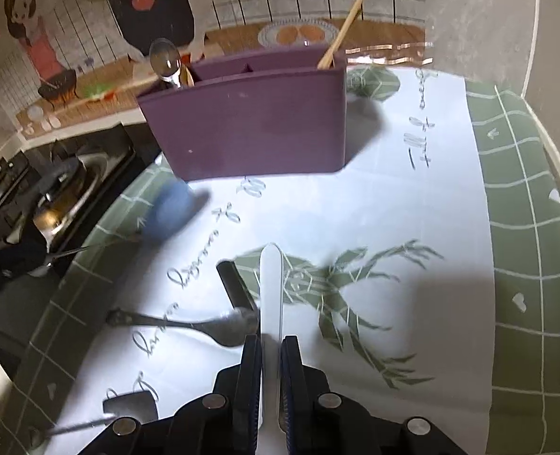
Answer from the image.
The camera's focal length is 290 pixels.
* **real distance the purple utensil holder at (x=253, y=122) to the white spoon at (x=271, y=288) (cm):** 15.9
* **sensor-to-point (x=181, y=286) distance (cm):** 21.6
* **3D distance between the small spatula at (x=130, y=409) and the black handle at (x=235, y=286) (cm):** 12.2
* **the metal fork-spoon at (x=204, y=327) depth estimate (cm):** 19.0
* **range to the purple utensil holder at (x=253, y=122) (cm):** 23.7
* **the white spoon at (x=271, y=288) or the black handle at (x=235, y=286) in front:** white spoon
